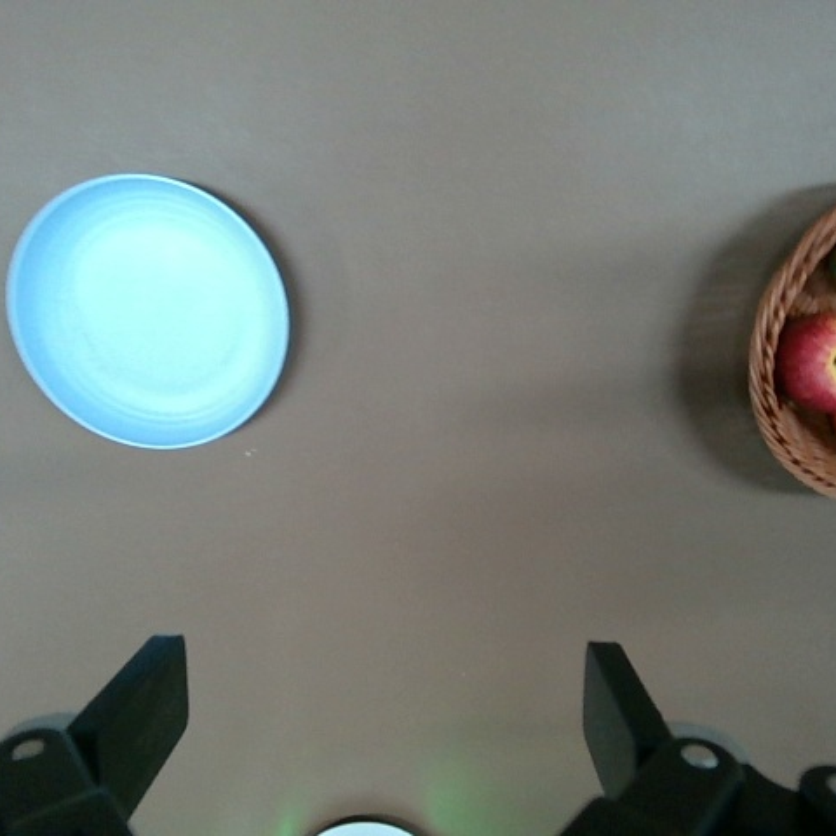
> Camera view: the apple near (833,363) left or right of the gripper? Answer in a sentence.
With the gripper as reference, the apple near (833,363) sits to the right.
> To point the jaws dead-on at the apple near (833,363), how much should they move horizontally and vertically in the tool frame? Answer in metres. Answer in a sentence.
The sideways and vertical offset from the gripper's axis to the apple near (833,363) is 0.292 metres right and 0.079 metres up.
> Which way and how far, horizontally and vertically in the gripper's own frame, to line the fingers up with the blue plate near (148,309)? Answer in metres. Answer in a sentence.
The alignment correction needed for the blue plate near (148,309) in gripper coordinates is 0.198 metres left and 0.119 metres up.
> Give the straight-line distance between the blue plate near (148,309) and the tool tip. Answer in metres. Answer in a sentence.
The gap between the jaw tips and the blue plate near (148,309) is about 0.417 metres.
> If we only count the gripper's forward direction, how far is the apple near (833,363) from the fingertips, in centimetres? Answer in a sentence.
The apple near (833,363) lies ahead of the gripper tips, along the gripper axis, by 31.2 centimetres.
